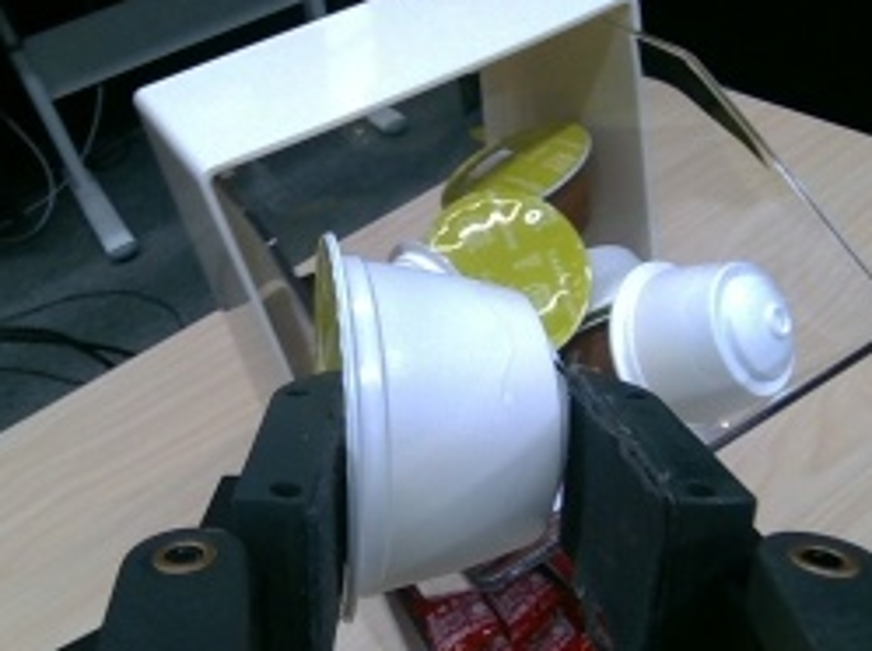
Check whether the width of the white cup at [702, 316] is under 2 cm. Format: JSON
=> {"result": false}
